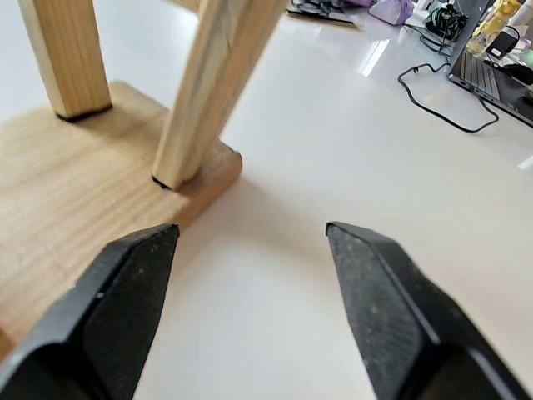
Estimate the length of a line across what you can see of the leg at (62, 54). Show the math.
Actual size ≈ 3.6 cm
Edge pixels: (38, 62), (99, 44)
Size in pixels = sqrt((99 - 38)^2 + (62 - 44)^2) = 64 px
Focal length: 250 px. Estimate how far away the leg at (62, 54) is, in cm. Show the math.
Depth = focal length * actual size / size in pixels = 250 * 3.6 / 64 = 14.1 cm
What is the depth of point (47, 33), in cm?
13.5
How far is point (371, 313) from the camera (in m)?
0.069
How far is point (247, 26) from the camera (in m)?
0.095
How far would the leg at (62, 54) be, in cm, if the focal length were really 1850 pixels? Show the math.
Depth = focal length * actual size / size in pixels = 1850 * 3.6 / 64 = 104.1 cm
